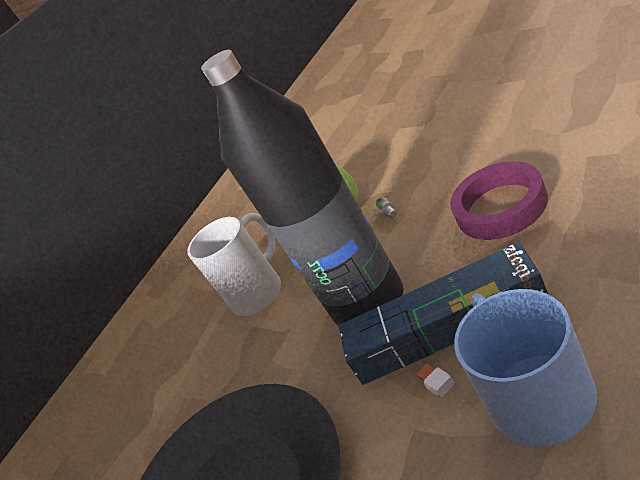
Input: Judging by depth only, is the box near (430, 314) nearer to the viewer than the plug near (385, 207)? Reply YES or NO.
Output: YES.
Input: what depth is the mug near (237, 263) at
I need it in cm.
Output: Around 77.8 cm.
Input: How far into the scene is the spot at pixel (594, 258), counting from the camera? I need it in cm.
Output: Around 63.6 cm.
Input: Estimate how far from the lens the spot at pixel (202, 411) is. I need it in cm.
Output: Around 70.3 cm.
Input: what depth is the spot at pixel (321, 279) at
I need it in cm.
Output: Around 67.1 cm.
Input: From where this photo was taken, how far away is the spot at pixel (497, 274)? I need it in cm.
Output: Around 62.2 cm.
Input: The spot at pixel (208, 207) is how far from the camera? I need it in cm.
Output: Around 108.1 cm.
